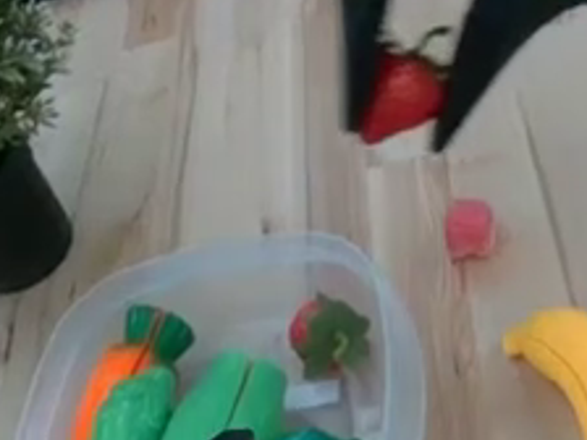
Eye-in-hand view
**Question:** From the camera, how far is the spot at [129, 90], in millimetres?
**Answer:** 607 mm

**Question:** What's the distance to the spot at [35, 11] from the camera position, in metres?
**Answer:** 0.427 m

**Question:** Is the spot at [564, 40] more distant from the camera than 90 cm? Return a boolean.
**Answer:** False

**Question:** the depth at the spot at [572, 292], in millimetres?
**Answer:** 373 mm

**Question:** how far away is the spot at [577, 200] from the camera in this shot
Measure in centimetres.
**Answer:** 40.7 cm

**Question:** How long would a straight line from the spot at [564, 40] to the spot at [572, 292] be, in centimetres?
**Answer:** 17.9 cm

